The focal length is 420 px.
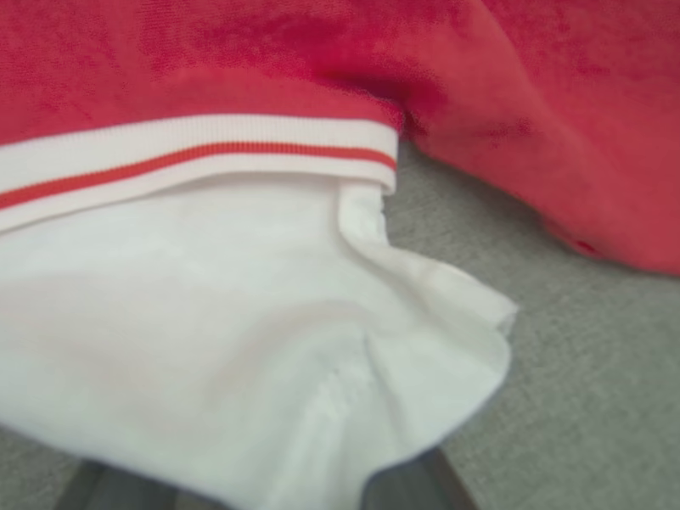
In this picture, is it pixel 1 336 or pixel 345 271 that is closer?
pixel 1 336

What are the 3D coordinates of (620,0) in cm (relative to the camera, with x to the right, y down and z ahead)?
(7.8, -7.2, 12.6)

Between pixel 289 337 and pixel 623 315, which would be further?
pixel 623 315

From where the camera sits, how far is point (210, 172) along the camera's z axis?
3.51 inches

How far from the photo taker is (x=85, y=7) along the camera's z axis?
7.9 cm

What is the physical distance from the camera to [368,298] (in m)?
0.09

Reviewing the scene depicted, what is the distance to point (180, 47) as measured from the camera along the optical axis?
8.9cm

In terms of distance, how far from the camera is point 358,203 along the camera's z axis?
10.2 centimetres

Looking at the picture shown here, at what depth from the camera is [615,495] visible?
0.345ft

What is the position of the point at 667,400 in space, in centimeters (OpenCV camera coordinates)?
(8.3, 3.7, 11.7)

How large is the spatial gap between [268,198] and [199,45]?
0.04 m

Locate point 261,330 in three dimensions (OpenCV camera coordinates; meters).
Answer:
(-0.016, 0.016, 0.085)

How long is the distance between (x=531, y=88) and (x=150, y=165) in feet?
0.28

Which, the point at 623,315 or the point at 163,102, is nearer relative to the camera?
the point at 163,102

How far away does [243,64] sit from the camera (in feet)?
0.31

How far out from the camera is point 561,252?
12.3cm

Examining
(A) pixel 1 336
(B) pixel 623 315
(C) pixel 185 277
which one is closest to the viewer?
(A) pixel 1 336

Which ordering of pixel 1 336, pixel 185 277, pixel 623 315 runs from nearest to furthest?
pixel 1 336, pixel 185 277, pixel 623 315

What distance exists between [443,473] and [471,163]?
0.07 m

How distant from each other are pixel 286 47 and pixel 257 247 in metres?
0.05

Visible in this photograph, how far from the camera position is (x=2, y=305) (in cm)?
7.2

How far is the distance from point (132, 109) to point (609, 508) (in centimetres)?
14.3
